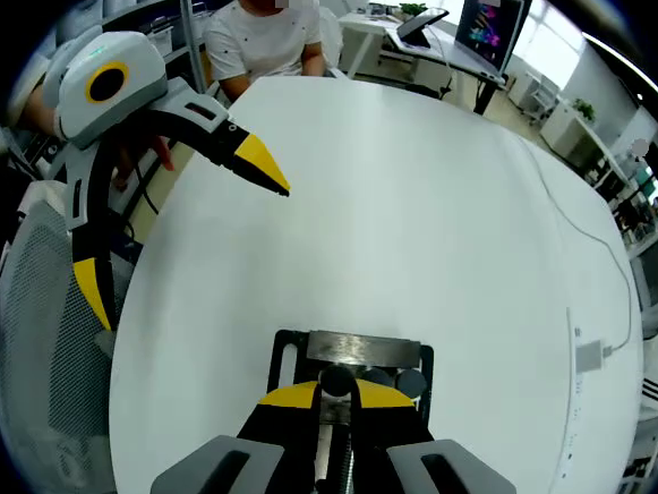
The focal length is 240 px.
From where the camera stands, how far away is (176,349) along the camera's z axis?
0.173 m

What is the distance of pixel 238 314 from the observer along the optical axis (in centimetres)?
19.5

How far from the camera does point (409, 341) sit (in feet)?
0.500

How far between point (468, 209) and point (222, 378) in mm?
333

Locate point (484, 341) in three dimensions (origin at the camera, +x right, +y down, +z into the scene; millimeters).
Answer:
(158, 92, 193)

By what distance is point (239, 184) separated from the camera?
0.266m

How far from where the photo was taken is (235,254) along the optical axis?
22.2cm

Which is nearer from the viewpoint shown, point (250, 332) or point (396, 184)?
point (250, 332)

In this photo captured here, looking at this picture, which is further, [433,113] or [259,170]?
[433,113]

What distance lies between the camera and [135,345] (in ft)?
0.553

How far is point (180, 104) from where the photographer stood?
0.122 meters

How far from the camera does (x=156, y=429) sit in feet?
0.428

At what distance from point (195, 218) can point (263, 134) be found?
0.526 feet

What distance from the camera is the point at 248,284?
0.684ft

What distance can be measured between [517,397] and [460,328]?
0.118m

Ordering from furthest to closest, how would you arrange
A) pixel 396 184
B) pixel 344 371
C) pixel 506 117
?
pixel 506 117, pixel 396 184, pixel 344 371

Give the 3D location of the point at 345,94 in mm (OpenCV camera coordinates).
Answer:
(31, -291, 391)

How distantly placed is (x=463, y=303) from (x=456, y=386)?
8.4 cm

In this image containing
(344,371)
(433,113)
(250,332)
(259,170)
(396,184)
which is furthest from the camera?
(433,113)

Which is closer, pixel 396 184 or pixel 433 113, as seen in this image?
pixel 396 184

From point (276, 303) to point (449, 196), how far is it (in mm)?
243

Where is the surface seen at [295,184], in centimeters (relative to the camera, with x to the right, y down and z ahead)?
(-3.9, -7.3, 26.8)

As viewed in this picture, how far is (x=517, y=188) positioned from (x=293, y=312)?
40.4 centimetres
